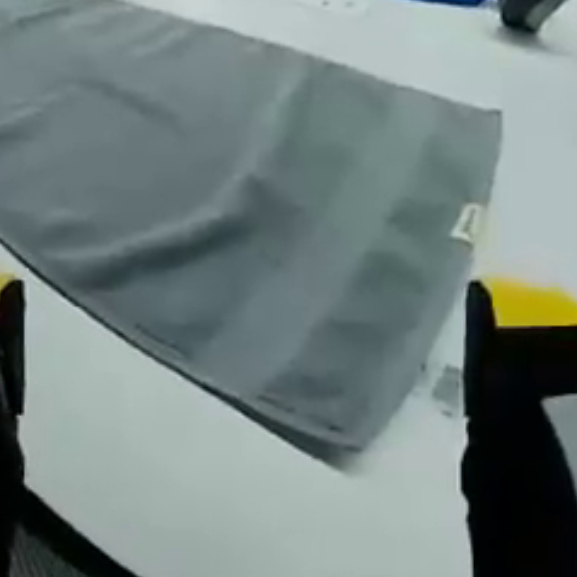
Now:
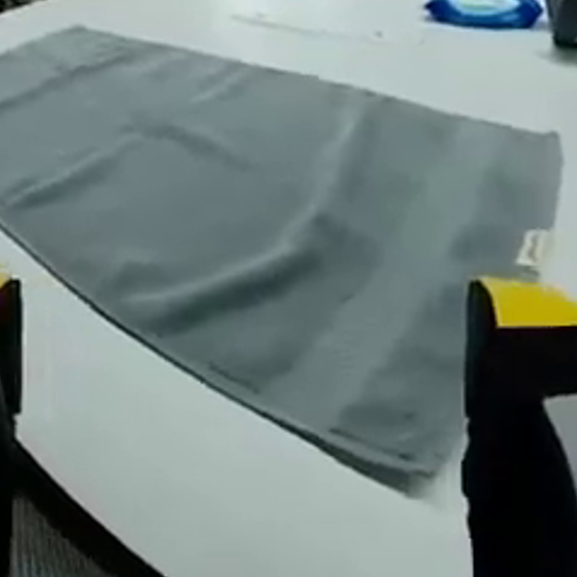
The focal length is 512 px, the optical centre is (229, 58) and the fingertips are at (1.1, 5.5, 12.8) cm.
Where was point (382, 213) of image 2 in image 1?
[317, 180]
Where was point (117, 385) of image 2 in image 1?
[42, 343]
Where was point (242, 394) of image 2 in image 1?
[168, 357]
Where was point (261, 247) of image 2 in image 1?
[193, 208]
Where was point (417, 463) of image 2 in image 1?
[348, 437]
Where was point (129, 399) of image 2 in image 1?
[54, 358]
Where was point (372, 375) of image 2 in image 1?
[303, 343]
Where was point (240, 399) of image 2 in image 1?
[166, 361]
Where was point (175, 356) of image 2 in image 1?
[102, 315]
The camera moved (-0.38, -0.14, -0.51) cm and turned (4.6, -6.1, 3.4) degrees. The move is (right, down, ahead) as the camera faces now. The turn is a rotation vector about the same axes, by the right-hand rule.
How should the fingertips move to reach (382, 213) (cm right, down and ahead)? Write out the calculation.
In image 1: (317, 180)
Lens distortion: too large to triangulate
Estimated depth ≈ 33.2 cm
Right of the camera ≈ 10.6 cm
Down from the camera ≈ 10.8 cm
Offset = (right, down, depth) - fingertips = (10.6, 10.8, 33.2) - (1.1, 5.5, 12.8) = (9.5, 5.3, 20.4) cm
Between the fingers? no
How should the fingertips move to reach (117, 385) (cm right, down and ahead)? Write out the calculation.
In image 1: (42, 343)
Lens distortion: too large to triangulate
Estimated depth ≈ 21.9 cm
Right of the camera ≈ -5.8 cm
Down from the camera ≈ 16.8 cm
Offset = (right, down, depth) - fingertips = (-5.8, 16.8, 21.9) - (1.1, 5.5, 12.8) = (-6.9, 11.3, 9.1) cm
Between the fingers? no
